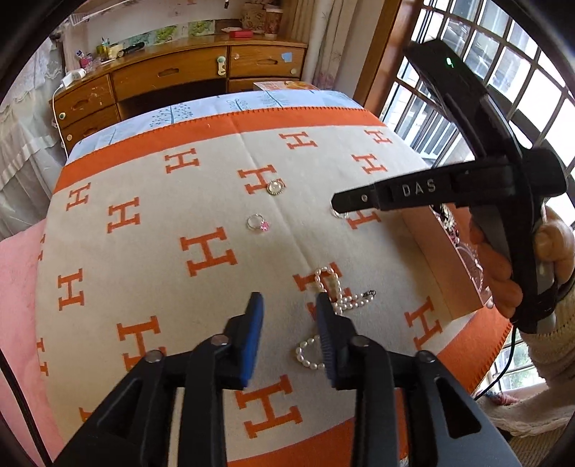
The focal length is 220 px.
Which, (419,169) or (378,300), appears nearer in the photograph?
(378,300)

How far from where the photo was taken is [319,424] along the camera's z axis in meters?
0.134

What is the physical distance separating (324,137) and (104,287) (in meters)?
0.364

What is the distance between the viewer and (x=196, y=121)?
0.312 meters

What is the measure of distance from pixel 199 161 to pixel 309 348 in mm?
252

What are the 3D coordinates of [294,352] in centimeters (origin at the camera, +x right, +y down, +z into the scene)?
(0.7, 8.8, 16.4)

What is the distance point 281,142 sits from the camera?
301 millimetres

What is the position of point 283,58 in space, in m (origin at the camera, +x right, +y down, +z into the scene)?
(-0.014, -0.796, 0.701)

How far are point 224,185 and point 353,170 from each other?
17.6 centimetres

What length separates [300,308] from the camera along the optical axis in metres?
0.184

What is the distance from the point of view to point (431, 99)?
523 mm

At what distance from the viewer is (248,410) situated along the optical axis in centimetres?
13.5

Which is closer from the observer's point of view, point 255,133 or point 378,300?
point 378,300

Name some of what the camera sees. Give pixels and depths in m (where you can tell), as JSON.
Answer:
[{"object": "pink-stone ring", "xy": [258, 223]}, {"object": "barred window", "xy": [503, 72]}, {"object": "wooden dresser", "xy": [173, 75], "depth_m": 0.607}, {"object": "oval white-stone ring", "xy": [276, 187]}, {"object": "pearl bracelet", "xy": [336, 291]}]

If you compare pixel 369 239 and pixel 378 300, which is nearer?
pixel 378 300

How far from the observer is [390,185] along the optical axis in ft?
0.347

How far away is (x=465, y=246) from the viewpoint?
22.0 cm

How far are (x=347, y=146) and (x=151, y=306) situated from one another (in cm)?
34.2
